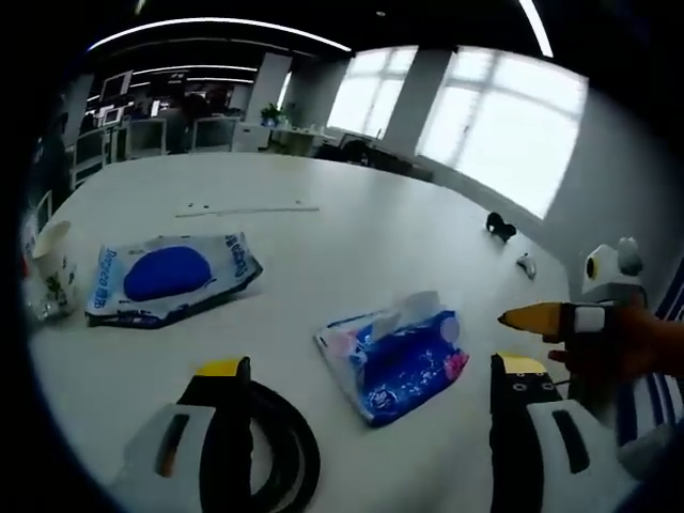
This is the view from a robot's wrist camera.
**Question:** Give me the range from the camera to the spot at 323,281.
**Answer:** 27 cm

**Question:** Which is the far one, the spot at 438,398 or the spot at 370,94?
**Answer:** The spot at 370,94

**Question:** Which one is closer up, the spot at 327,150 or the spot at 322,222?
**Answer:** The spot at 322,222

